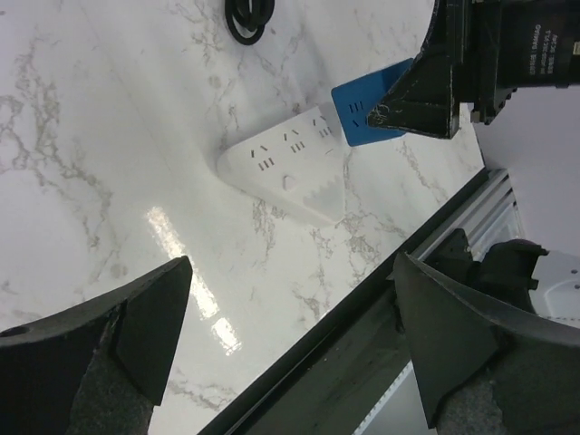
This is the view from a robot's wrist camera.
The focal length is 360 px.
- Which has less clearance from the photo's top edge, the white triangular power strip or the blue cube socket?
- the blue cube socket
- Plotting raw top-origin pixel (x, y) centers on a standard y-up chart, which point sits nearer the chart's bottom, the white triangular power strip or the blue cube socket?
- the blue cube socket
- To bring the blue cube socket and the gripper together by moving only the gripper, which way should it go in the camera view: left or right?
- right
